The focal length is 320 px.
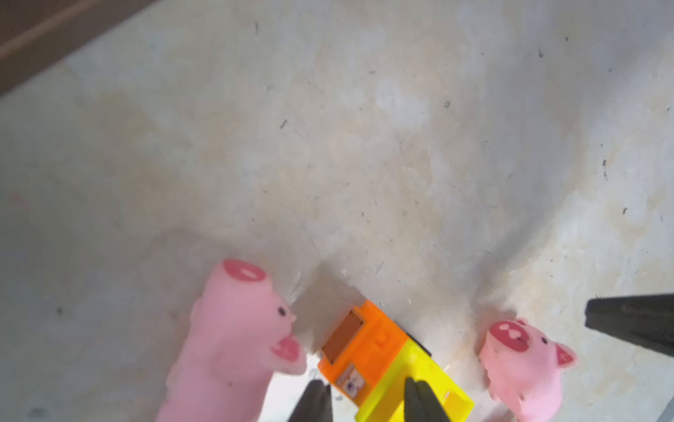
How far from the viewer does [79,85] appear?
0.083 m

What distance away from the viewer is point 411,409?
0.082m

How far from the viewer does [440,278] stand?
134 mm

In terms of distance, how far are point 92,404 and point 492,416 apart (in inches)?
6.49

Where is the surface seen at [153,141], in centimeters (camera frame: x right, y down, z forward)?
(-5.0, -1.8, 9.0)

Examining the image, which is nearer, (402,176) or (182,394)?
(182,394)

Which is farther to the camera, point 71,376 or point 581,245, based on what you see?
point 581,245

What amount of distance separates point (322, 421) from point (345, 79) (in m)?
0.094

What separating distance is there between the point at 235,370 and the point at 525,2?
16.9 centimetres

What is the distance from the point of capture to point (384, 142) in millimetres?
116

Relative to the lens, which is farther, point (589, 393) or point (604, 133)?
point (589, 393)

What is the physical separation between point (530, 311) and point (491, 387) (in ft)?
0.134

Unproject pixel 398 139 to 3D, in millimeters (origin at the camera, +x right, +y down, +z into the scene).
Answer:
(24, -25, 118)

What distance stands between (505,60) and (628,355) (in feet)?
0.662

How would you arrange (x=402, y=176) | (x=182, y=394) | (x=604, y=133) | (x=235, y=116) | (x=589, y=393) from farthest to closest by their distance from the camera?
(x=589, y=393)
(x=604, y=133)
(x=402, y=176)
(x=235, y=116)
(x=182, y=394)

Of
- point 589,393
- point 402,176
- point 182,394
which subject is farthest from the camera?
point 589,393

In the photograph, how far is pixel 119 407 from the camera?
0.095m

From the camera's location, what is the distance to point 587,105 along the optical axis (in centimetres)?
15.6

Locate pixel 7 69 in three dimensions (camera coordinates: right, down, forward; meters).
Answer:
(-0.076, -0.031, 0.078)

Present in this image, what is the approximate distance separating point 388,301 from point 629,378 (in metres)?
0.206

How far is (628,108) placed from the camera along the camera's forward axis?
16.9cm

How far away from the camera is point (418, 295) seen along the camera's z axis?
130 millimetres

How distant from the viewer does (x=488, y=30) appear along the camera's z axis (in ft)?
0.416
